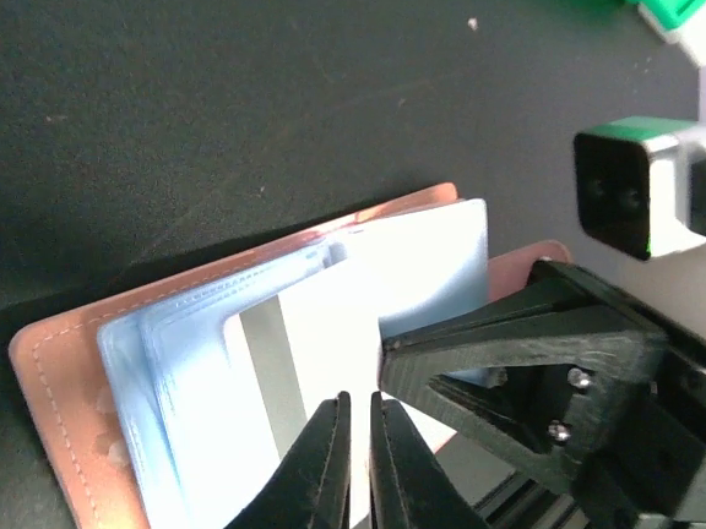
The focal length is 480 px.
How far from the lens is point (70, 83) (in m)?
0.103

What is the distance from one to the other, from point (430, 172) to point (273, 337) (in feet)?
0.331

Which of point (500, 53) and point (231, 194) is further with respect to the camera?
point (500, 53)

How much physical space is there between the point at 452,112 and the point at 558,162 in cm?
11.0

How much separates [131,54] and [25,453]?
0.298 ft

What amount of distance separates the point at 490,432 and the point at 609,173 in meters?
0.097

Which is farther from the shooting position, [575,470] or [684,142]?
[575,470]

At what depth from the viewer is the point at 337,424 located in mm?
78

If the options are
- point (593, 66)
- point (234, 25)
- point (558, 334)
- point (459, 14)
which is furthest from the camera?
point (593, 66)

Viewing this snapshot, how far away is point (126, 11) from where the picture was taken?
0.110m

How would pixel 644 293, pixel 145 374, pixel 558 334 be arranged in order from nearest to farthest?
pixel 145 374
pixel 558 334
pixel 644 293

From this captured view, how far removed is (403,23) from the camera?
17.8cm

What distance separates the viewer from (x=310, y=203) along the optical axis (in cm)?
15.1

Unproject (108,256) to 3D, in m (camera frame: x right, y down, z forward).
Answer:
(-0.056, -0.002, 0.110)

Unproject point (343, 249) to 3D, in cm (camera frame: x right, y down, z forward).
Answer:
(-0.3, -0.5, 15.1)

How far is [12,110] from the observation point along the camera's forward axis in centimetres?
9.6

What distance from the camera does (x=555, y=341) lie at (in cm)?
14.9

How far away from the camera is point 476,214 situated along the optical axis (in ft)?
0.582

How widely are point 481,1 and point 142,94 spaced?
168 millimetres

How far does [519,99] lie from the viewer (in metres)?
0.244

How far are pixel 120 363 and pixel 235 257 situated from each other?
0.040 metres

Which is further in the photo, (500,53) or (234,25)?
(500,53)

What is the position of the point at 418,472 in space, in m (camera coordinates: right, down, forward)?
(0.009, 0.027, 0.063)
